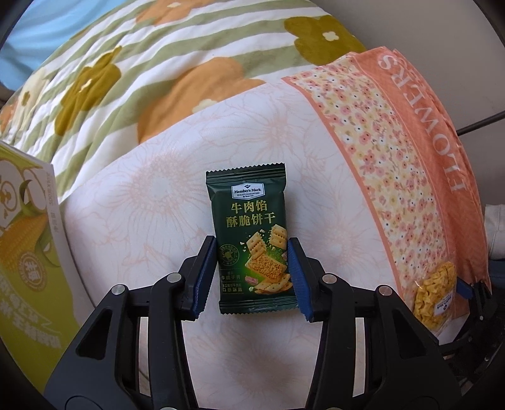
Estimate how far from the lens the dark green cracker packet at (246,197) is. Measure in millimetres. 118
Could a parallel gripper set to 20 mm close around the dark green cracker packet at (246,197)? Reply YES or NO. NO
